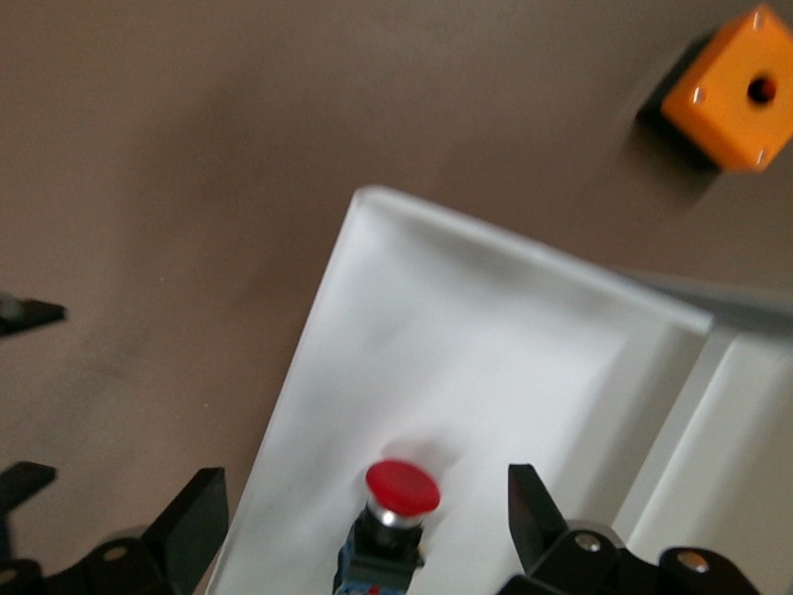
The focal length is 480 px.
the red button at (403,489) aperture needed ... 1.8 inches
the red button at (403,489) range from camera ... 11.2 inches
